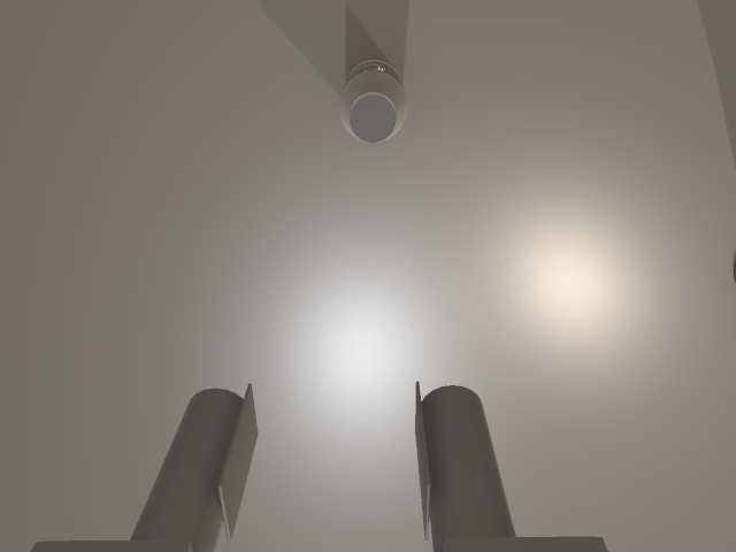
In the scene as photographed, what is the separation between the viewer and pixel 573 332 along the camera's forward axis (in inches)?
23.41

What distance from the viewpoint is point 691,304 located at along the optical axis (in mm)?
579

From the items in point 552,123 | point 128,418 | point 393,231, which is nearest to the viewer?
point 552,123

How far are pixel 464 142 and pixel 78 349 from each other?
436 mm

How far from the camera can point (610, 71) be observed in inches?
19.28

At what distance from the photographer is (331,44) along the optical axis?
1.586 ft

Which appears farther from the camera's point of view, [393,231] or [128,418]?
[128,418]

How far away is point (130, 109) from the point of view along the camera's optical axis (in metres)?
0.51

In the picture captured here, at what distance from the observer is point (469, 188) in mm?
533

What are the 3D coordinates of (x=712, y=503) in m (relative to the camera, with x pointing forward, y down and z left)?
(0.688, 0.263, -0.398)

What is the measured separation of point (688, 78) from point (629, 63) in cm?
5.2

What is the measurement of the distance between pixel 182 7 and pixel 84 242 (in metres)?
0.23

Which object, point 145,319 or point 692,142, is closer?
point 692,142

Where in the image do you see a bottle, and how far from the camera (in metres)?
[373, 102], 0.375 metres

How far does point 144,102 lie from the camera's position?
19.89 inches

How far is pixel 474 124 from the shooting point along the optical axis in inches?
20.05

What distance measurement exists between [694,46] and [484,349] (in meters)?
0.32

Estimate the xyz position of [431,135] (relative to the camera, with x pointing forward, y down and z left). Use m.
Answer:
(0.513, -0.122, -0.055)
